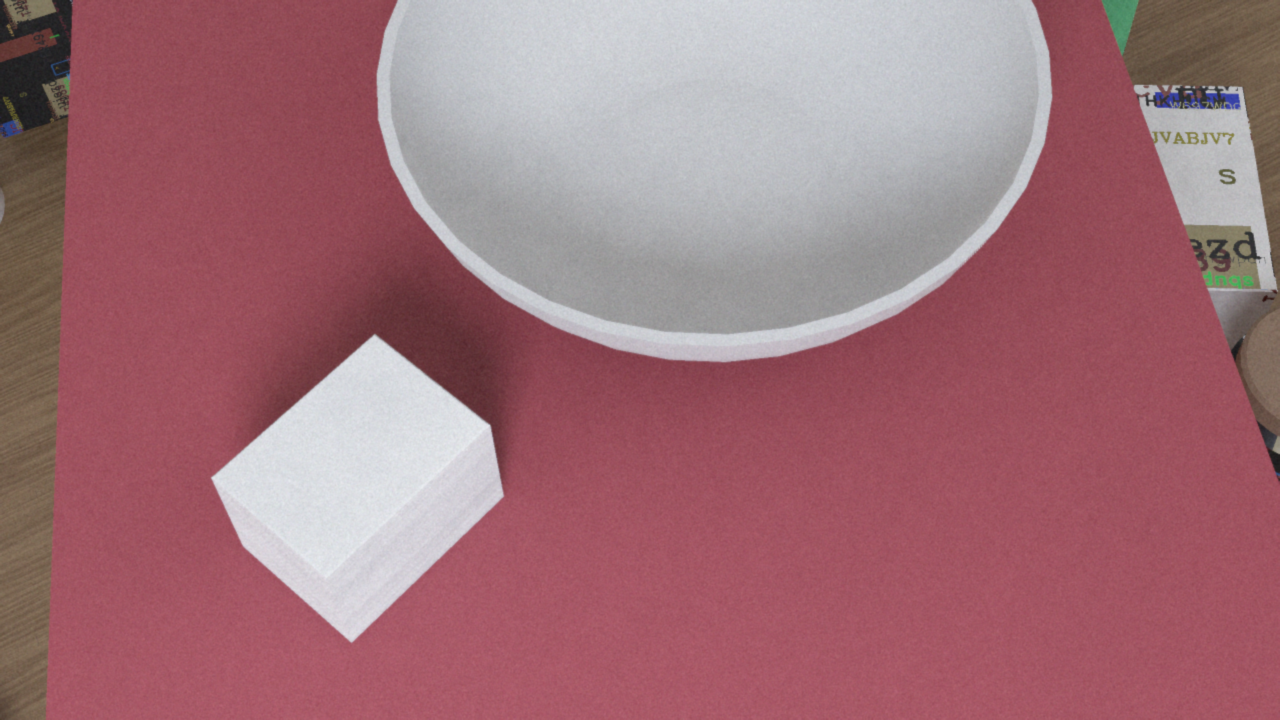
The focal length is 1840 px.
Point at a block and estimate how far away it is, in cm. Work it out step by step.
Pixel: (362, 485)
Edge pixels: (271, 570), (452, 396)
Apparent size = √((452 − 271)² + (570 − 396)²) = 251 px
Actual size ≈ 5.6 cm
Depth = focal length × actual size ÷ apparent size = 1840 × 5.6 ÷ 251 = 41.1 cm
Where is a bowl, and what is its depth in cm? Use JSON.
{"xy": [713, 157], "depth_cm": 47.6}
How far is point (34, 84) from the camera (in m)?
0.994
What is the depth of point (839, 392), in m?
0.442
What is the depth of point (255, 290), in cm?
46.2
